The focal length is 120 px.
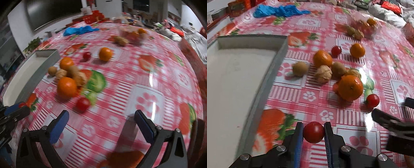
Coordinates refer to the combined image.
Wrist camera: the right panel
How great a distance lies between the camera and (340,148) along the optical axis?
7.4 cm

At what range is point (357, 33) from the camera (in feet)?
1.031

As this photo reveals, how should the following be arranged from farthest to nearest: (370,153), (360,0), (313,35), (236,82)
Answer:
1. (360,0)
2. (313,35)
3. (236,82)
4. (370,153)

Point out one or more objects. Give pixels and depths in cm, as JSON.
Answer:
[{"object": "cherry tomato", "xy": [313, 132], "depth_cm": 10.6}, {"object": "tray", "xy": [266, 86], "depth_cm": 16.1}]

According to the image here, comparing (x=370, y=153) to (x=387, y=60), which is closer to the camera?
(x=370, y=153)

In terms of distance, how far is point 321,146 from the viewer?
0.459ft

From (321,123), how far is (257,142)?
0.094 metres

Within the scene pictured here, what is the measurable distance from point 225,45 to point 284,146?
311 mm

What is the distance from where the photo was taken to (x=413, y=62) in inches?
12.20

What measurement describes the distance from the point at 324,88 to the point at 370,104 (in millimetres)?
82

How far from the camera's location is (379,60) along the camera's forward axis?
27.3 centimetres

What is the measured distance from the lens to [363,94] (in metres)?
0.199

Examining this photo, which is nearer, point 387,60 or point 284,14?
point 387,60

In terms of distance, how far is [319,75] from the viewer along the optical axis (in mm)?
193

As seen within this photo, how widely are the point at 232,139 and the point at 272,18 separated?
1.357 feet

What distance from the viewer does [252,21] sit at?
376mm

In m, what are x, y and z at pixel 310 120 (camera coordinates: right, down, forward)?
(0.000, 0.051, 0.162)

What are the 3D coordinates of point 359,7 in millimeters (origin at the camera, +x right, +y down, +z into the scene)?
(339, -554, 681)
